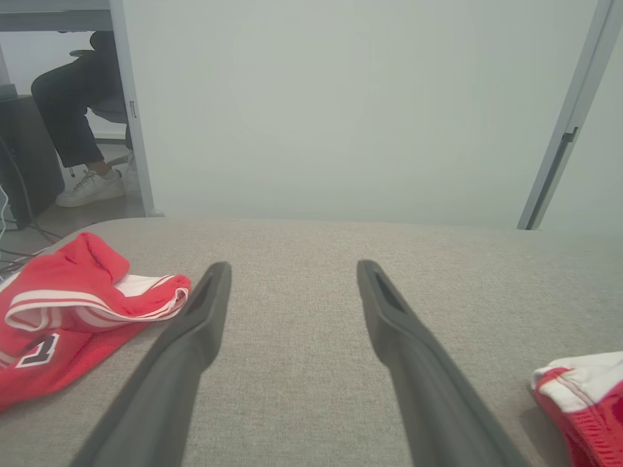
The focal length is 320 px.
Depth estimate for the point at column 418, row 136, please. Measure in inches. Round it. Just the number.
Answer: 30
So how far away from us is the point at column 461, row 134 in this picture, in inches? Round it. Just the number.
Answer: 30
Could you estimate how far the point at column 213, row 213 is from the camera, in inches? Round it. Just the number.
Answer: 33
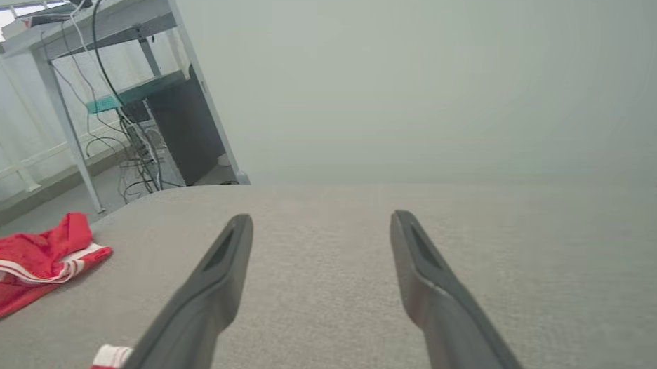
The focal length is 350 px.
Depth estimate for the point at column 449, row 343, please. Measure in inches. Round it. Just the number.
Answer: 3
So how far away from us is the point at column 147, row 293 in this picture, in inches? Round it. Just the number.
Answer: 13
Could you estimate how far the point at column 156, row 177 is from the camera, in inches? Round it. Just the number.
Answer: 67
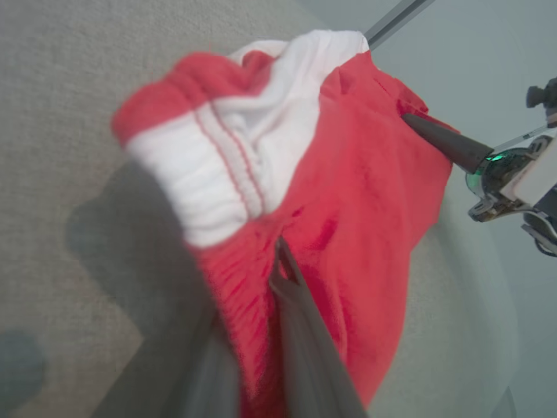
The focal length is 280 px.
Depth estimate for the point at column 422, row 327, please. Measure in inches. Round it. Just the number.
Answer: 10
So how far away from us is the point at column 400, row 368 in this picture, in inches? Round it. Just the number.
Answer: 8
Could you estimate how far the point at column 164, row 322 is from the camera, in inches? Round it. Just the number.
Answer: 4
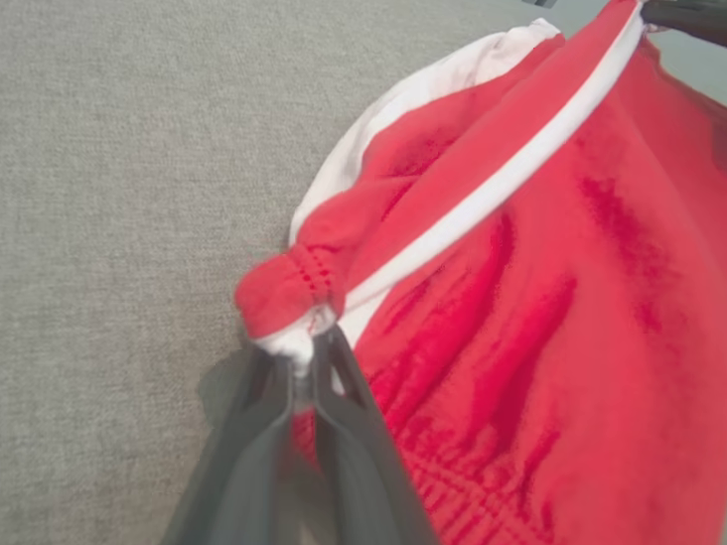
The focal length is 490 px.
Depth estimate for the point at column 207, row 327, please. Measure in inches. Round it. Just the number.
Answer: 5
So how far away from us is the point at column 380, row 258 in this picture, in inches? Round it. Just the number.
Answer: 5
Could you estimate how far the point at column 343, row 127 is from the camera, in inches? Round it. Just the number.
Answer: 8
